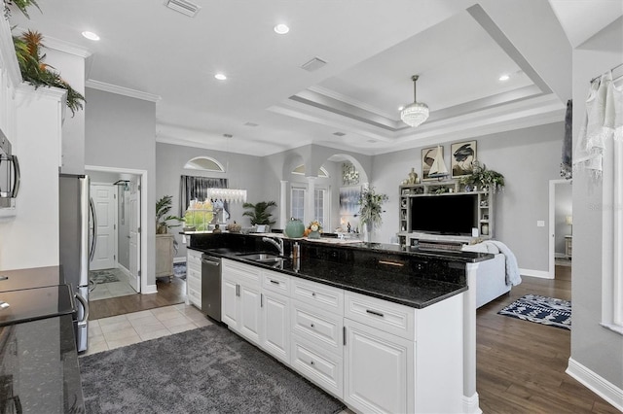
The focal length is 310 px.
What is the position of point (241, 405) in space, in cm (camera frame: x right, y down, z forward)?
(-47, 135, 213)

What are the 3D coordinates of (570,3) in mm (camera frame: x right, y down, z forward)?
(1694, -1332, 2053)

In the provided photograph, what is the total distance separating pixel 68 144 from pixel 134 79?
51.3 inches

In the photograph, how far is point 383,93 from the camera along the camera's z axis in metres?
5.67

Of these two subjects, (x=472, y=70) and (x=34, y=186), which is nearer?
(x=34, y=186)

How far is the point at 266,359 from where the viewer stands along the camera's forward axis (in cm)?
279

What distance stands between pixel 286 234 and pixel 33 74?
2.59m

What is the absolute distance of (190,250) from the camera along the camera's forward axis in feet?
14.3

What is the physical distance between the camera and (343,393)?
6.69 ft

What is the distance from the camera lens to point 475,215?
683 centimetres

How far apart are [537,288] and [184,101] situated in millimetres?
6688

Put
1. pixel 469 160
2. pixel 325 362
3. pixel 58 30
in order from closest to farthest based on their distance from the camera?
pixel 325 362, pixel 58 30, pixel 469 160

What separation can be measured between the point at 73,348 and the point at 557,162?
292 inches

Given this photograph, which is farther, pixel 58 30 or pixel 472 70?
pixel 472 70

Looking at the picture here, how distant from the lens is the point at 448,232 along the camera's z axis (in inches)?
284

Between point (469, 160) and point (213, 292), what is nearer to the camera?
point (213, 292)

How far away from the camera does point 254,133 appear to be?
7250mm

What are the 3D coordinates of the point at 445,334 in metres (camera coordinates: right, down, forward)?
(0.80, 0.76, 1.87)

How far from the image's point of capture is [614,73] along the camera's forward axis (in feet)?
7.24

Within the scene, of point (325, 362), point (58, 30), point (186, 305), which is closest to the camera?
point (325, 362)

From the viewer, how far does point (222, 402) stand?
217 cm

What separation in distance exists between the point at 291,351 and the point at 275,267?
67cm

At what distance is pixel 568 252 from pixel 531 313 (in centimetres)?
554
